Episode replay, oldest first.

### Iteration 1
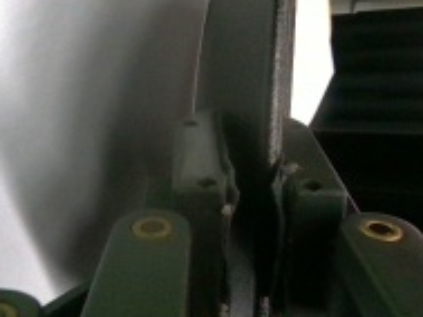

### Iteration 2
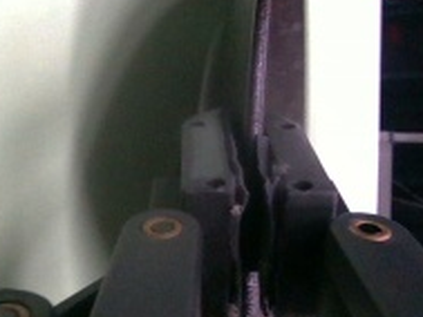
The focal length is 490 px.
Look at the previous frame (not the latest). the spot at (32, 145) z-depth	14 cm
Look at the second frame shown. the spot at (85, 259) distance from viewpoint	16 cm
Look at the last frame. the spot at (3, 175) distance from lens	13 cm
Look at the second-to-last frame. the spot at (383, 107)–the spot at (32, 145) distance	196 cm
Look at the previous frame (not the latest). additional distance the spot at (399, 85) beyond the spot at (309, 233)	181 cm
